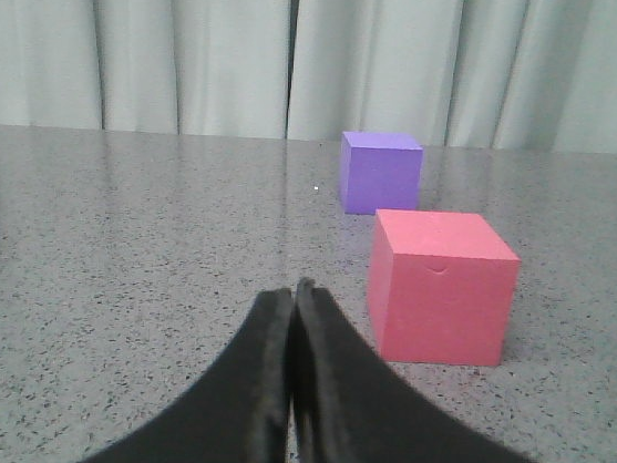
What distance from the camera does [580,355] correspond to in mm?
297

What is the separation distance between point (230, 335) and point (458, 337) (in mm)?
116

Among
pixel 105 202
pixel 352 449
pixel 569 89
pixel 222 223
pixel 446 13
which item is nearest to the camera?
pixel 352 449

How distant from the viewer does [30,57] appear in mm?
650

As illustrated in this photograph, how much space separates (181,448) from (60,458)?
0.178 m

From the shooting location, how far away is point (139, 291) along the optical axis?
1.078 ft

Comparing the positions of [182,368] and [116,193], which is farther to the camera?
[116,193]

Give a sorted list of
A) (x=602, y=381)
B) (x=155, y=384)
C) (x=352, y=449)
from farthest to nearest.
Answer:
(x=602, y=381) > (x=155, y=384) > (x=352, y=449)

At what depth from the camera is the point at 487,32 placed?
2.205 feet

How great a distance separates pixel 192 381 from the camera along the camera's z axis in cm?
25.6

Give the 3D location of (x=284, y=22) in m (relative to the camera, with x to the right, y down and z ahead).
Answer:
(-0.030, -0.257, 0.656)

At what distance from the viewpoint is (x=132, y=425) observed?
0.227 metres

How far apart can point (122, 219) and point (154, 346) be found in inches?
7.08

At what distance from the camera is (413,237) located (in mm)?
277

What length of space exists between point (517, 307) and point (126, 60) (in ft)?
1.818

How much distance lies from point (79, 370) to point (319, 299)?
19.1 cm

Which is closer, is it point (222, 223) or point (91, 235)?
point (91, 235)

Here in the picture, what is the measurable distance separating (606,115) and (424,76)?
25.3cm

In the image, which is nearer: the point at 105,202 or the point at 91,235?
the point at 91,235

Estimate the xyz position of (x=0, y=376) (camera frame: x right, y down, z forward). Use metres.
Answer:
(-0.141, 0.066, 0.252)

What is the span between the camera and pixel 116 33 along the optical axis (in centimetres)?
66.0

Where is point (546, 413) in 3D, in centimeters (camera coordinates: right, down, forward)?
(10.6, 8.1, 25.2)

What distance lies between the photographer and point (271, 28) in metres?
0.658
